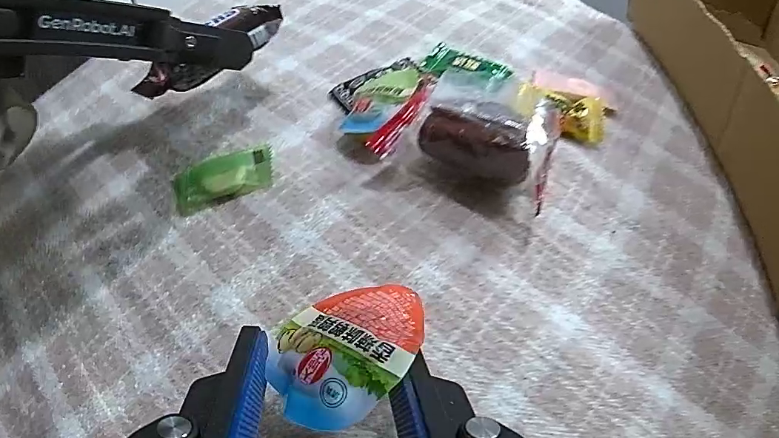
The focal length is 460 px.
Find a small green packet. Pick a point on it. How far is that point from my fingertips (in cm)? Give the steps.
Where the fingertips would meet: at (325, 351), depth ≈ 12.9 cm
Small green packet: at (225, 178), depth ≈ 19.7 cm
Ahead = object depth - fingertip depth = 19.7 - 12.9 = 6.8 cm
Right of the fingertips ≈ -4.3 cm
Down from the fingertips ≈ -5.7 cm
Straight-line distance = sqrt(ahead^2 + right^2 + down^2) = sqrt(6.8^2 + (-4.3)^2 + (-5.7)^2) = 9.9 cm
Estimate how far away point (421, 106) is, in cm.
18.8
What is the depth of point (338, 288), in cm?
16.4
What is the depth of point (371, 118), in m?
0.194
